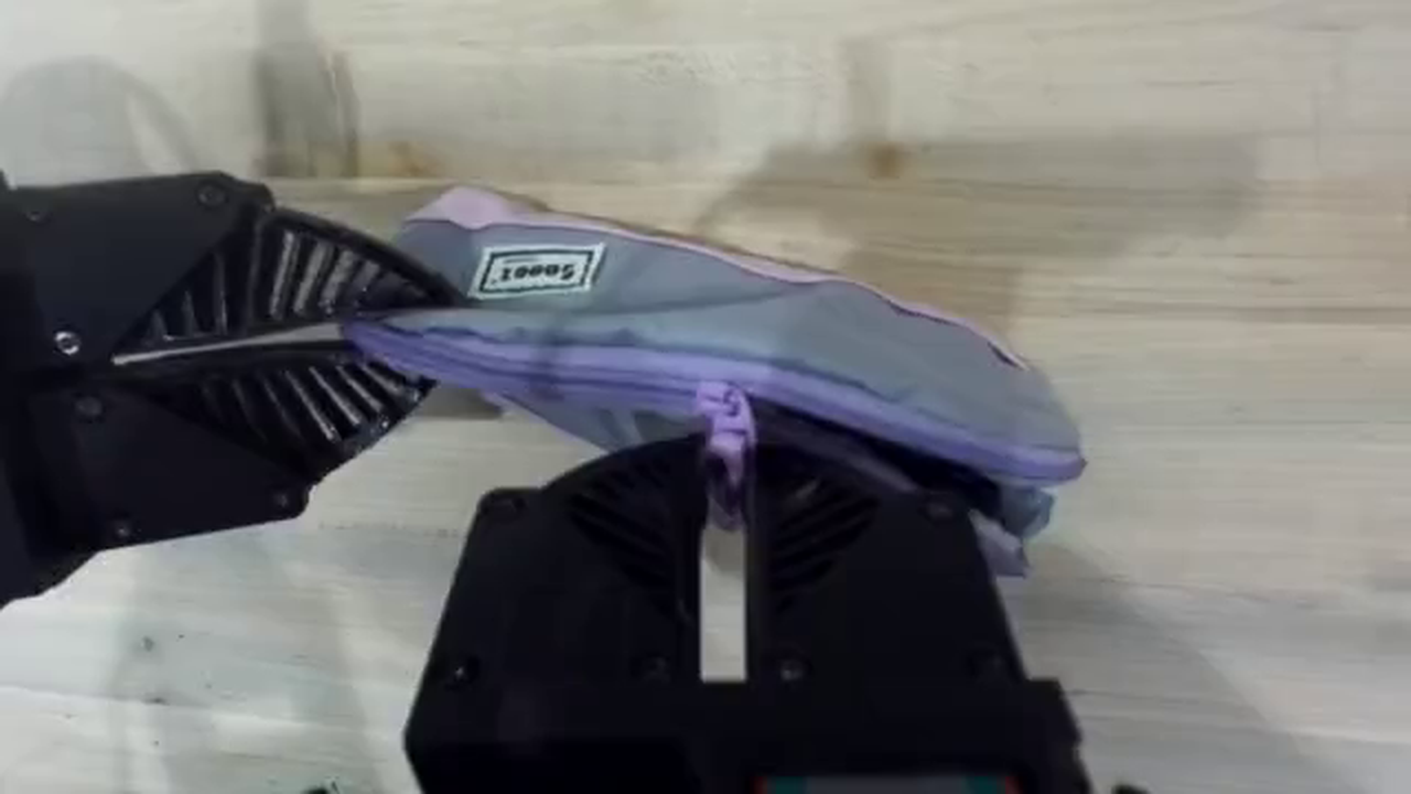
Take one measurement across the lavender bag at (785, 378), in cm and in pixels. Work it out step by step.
Real size: about 17.4 cm
Opposite edges: (467, 294), (1083, 457)
Size in the image = sqrt((1083 - 467)^2 + (457 - 294)^2) = 637 px
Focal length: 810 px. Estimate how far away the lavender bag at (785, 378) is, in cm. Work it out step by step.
Depth = focal length * real size / size in the image = 810 * 17.4 / 637 = 22.1 cm
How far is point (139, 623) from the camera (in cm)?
35.4
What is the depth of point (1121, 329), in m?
0.27
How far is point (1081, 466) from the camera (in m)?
0.21
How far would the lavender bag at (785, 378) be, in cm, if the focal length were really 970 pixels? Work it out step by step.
Depth = focal length * real size / size in the image = 970 * 17.4 / 637 = 26.5 cm
